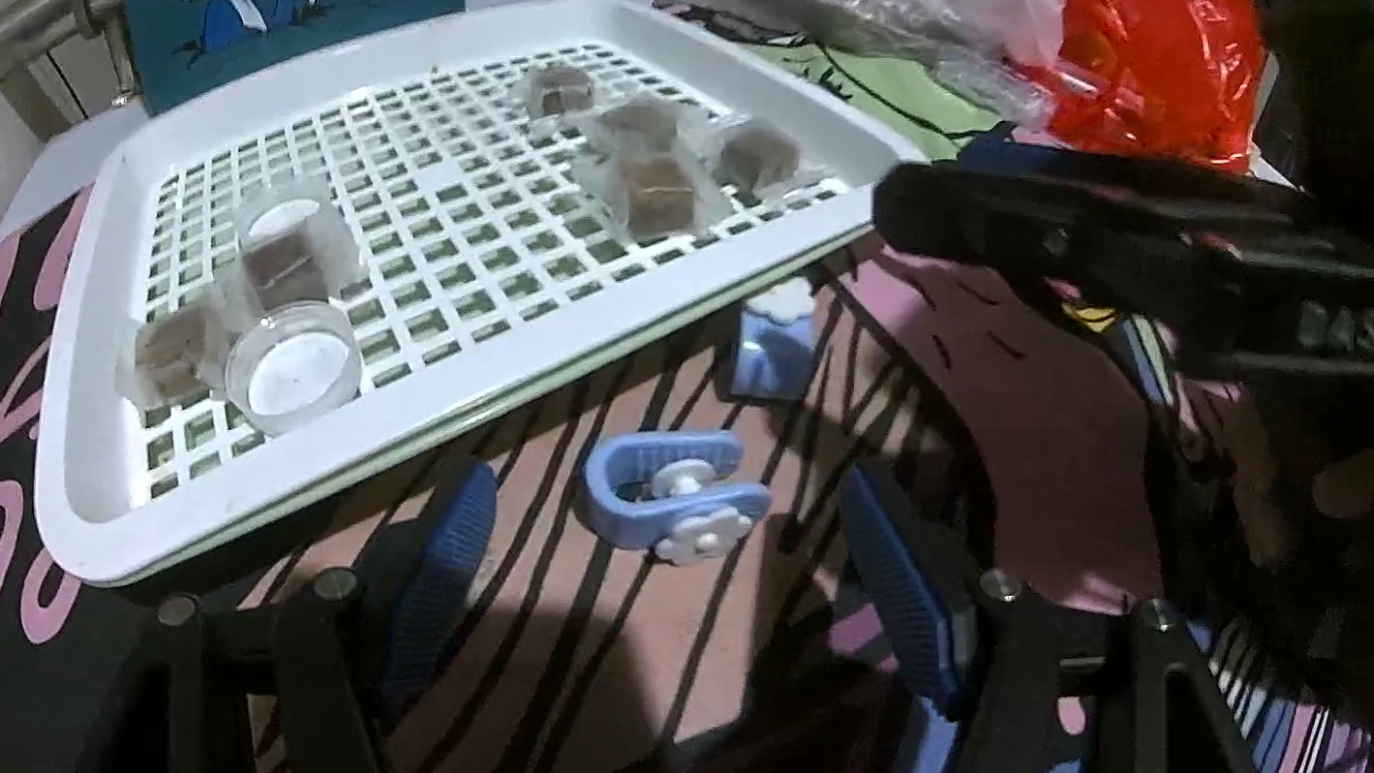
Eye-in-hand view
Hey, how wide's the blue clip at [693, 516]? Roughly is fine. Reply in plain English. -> I'd estimate 42 mm.
